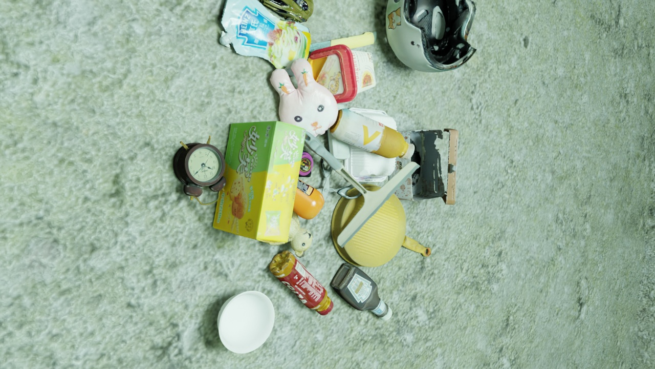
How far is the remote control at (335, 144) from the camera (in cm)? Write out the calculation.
Opposite edges: (337, 104), (344, 160)
True size parallel to the image plane ≈ 12.5 cm
Size in pixels = sqrt((344 - 337)^2 + (160 - 104)^2) = 56 px
Focal length ≈ 470 px
Distance = focal length * true size / size in pixels = 470 * 12.5 / 56 = 104.9 cm
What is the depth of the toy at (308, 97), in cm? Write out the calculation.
Opposite edges: (276, 68), (324, 133)
True size parallel to the image plane ≈ 16.3 cm
Size in pixels = sqrt((324 - 276)^2 + (133 - 68)^2) = 81 px
Distance = focal length * true size / size in pixels = 470 * 16.3 / 81 = 94.6 cm
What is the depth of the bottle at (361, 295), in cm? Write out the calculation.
Opposite edges: (337, 270), (390, 317)
True size parallel to the image plane ≈ 16.9 cm
Size in pixels = sqrt((390 - 337)^2 + (317 - 270)^2) = 71 px
Distance = focal length * true size / size in pixels = 470 * 16.9 / 71 = 111.9 cm
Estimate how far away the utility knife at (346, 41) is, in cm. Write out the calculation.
Opposite edges: (309, 50), (375, 37)
True size parallel to the image plane ≈ 15.1 cm
Size in pixels = sqrt((375 - 309)^2 + (50 - 37)^2) = 67 px
Distance = focal length * true size / size in pixels = 470 * 15.1 / 67 = 105.9 cm
